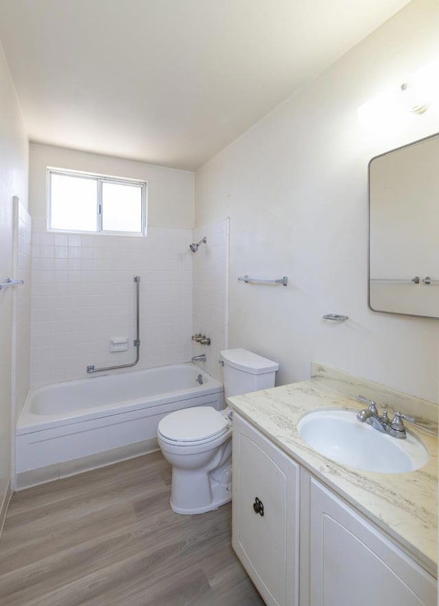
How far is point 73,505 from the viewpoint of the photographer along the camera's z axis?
1802mm

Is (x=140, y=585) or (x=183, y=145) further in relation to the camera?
(x=183, y=145)

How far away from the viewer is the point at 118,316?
9.57ft

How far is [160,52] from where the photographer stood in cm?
145

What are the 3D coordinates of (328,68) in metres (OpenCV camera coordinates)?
(0.58, -1.24, 1.52)

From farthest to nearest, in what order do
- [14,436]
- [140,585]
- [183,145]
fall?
1. [183,145]
2. [14,436]
3. [140,585]

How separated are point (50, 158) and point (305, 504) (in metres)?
3.10

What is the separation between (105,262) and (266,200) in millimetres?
1706

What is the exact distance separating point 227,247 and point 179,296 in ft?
3.15

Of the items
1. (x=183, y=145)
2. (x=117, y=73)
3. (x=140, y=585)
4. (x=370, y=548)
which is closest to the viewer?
(x=370, y=548)

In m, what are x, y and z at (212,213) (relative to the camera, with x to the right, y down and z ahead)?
(-0.06, -0.87, 2.79)

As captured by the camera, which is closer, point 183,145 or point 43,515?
point 43,515

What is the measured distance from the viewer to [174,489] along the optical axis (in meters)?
1.76

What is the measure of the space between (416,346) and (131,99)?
211cm

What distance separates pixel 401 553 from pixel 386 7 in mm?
1890

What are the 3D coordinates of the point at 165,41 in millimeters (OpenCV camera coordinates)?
(-260, -1263, 1385)

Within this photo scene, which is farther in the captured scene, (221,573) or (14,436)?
(14,436)

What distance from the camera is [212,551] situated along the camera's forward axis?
4.86ft

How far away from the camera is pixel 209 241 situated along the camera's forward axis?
9.30 feet

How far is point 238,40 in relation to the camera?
1.38 m

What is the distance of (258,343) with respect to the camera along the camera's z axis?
213 cm

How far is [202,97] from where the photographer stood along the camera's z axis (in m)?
1.82

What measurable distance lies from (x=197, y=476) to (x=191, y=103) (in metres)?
2.37
